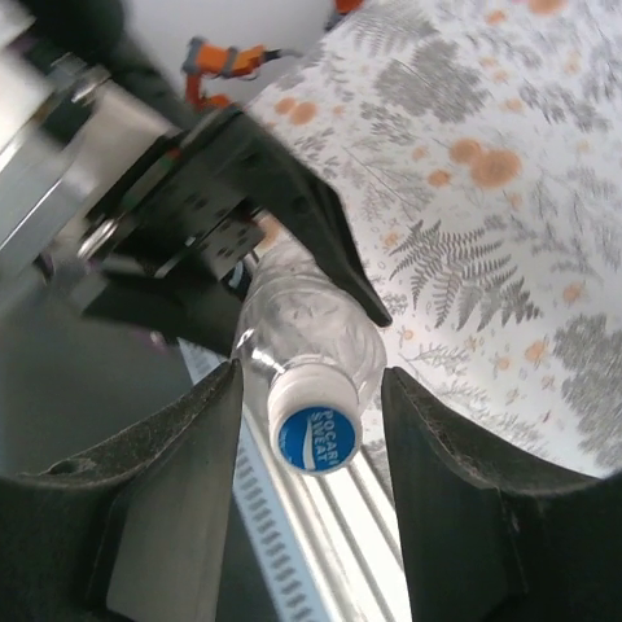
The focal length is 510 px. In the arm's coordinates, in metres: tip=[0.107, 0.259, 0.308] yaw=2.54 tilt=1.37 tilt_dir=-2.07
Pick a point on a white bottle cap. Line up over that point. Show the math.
White bottle cap: at (316, 430)
Where the gripper would land: (334, 389)
Error right in the image ≈ -0.007 m
Error up in the image ≈ -0.012 m
Image right, in the arm's axes = (cos(yaw), sin(yaw)) = (cos(2.54), sin(2.54)) = (-0.824, 0.566)
Image up, in the arm's axes = (-sin(yaw), cos(yaw)) = (-0.566, -0.824)
Move = error right · image right + error up · image up = -0.007 · (-0.824, 0.566) + (-0.012) · (-0.566, -0.824) = (0.013, 0.006) m
Target = tip + move = (0.107, 0.259) + (0.013, 0.006) = (0.120, 0.265) m
Distance to move = √(0.013² + 0.006²) = 0.014 m
Lined up before moving (within 0.02 m)? 0.014 < 0.02, so yes
